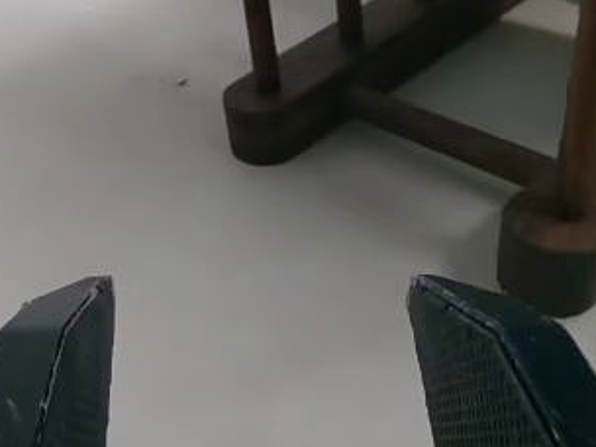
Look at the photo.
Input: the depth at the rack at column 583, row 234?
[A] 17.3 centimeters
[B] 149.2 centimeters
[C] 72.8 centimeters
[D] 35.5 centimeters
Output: A
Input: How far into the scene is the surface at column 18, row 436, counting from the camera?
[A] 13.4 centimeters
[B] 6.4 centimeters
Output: B
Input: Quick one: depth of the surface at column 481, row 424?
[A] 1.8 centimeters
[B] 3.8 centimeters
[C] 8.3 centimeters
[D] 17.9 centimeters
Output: C
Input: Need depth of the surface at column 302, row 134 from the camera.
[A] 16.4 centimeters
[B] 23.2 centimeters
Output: B
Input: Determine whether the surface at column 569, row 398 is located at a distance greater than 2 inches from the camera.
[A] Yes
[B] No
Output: A
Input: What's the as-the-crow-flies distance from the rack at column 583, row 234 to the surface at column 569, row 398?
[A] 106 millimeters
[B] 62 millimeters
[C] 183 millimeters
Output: A
